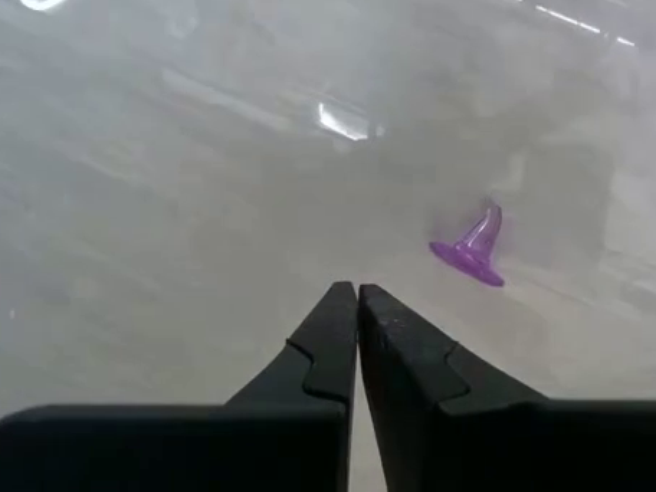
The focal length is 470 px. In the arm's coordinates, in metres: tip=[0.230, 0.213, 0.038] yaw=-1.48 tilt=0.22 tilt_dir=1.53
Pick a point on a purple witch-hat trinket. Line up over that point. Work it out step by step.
Purple witch-hat trinket: at (475, 248)
Spot straight below the gripper: (379, 254)
Gap right in the image: about 0.028 m
Gap up in the image: about 0.003 m
Image right, in the arm's axes = (cos(yaw), sin(yaw)) = (cos(-1.48), sin(-1.48)) = (0.091, -0.996)
Image up, in the arm's axes = (-sin(yaw), cos(yaw)) = (0.996, 0.091)
Move = gap right * image right + gap up * image up = 0.028 * (0.091, -0.996) + 0.003 * (0.996, 0.091) = (0.006, -0.028) m
Target = tip + move = (0.230, 0.213) + (0.006, -0.028) = (0.236, 0.185) m
Distance to move = sqrt(0.006^2 + (-0.028)^2) = 0.029 m
Lined up already (within 0.02 m)? 0.029 >= 0.02, so no
